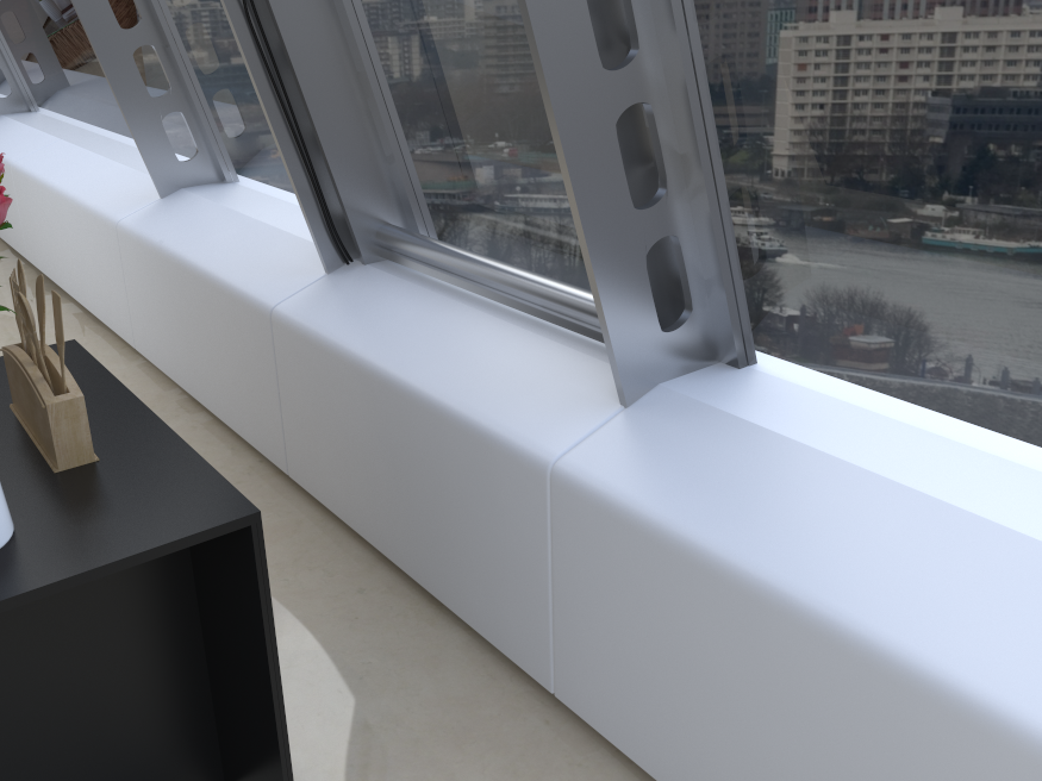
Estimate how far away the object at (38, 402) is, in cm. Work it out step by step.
Endpoints: (27, 354), (54, 472)
Actual size ≈ 21.9 cm
Apparent size = √((54 - 27)² + (472 - 354)²) = 121 px
Focal length ≈ 1060 px
Depth = focal length · actual size / apparent size = 1060 · 21.9 / 121 = 191.9 cm
